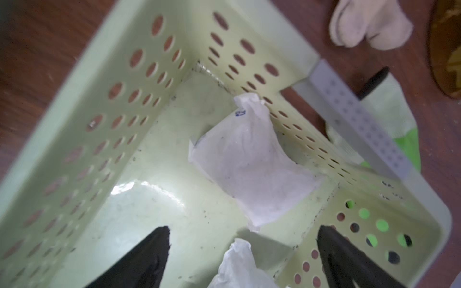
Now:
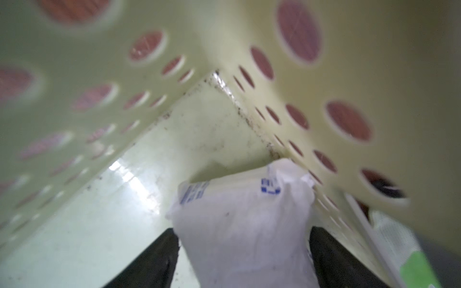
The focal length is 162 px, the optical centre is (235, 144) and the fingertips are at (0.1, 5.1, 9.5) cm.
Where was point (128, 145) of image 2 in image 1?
[152, 124]
